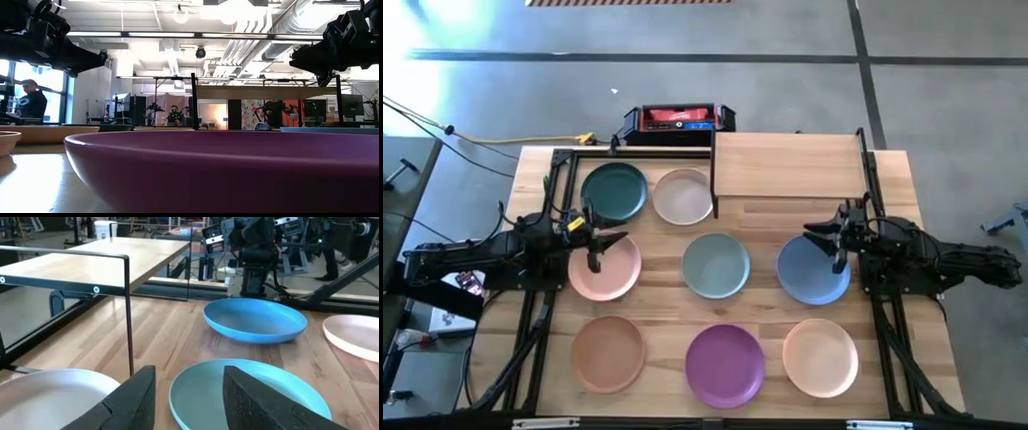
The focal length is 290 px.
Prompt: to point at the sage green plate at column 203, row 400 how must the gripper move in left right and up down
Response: 3.5 centimeters right, 15.8 centimeters down

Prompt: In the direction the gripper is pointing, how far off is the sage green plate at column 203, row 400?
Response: ~22.2 centimeters

